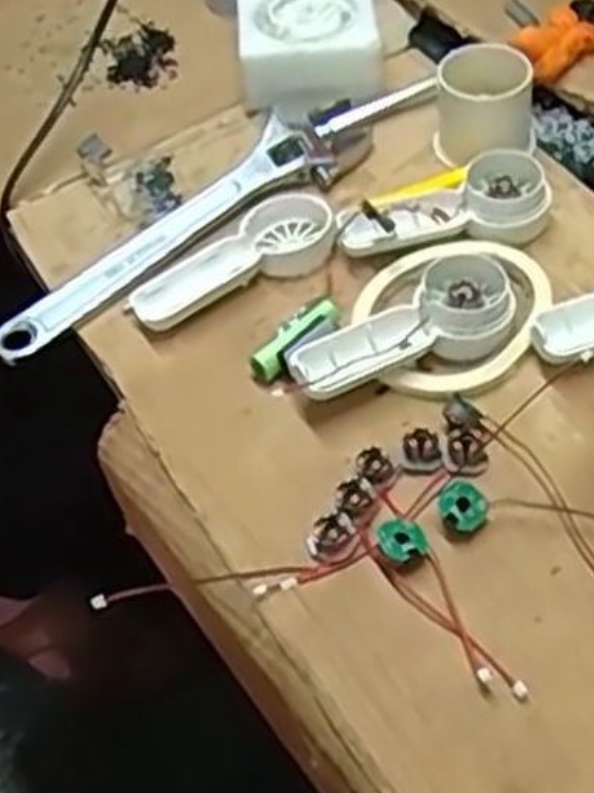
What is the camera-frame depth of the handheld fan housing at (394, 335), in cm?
52.8
